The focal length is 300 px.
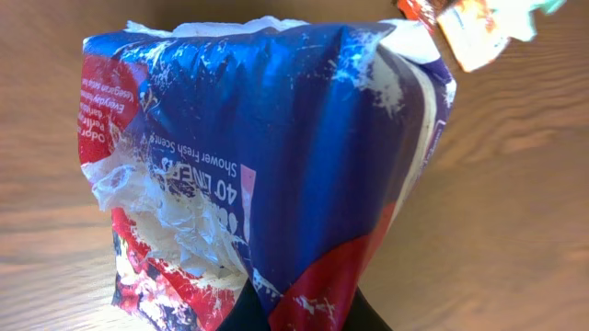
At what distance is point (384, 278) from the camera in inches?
11.71

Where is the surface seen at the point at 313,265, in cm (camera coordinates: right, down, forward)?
(0.5, 2.1, 6.3)

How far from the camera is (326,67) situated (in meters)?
0.062

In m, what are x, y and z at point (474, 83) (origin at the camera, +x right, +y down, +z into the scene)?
(0.217, -0.097, 0.352)

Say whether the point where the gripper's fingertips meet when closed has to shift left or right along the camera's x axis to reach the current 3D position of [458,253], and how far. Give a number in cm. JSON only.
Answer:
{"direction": "right", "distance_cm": 19.1}

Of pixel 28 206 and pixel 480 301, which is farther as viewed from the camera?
pixel 480 301

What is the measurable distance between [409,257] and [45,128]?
0.330 metres

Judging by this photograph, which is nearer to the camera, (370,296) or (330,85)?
(330,85)

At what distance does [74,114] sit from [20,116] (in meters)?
0.028

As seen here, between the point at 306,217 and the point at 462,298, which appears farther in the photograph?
the point at 462,298

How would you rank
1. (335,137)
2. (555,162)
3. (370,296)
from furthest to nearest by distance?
(555,162) → (370,296) → (335,137)

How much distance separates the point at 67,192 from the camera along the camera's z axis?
7.76 inches

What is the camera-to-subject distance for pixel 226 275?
0.336 ft

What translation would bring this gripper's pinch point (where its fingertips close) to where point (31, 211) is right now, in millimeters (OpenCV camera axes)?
(-167, -5, 95)

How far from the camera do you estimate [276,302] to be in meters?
0.062

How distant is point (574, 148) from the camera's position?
0.436m

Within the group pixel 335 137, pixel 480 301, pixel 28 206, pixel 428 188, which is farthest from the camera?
pixel 480 301

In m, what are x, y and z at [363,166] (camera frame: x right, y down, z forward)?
(0.014, 0.001, 0.060)

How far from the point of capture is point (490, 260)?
1.184ft

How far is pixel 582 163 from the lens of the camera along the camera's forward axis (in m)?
0.443

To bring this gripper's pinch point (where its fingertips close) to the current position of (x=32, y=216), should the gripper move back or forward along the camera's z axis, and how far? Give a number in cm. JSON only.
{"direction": "forward", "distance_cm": 9.5}

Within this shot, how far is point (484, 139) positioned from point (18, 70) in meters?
0.441

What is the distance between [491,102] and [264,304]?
40.7 cm

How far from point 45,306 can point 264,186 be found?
214 mm

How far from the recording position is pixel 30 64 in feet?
0.625

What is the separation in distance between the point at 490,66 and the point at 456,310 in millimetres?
294

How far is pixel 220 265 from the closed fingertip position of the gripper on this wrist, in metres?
0.025
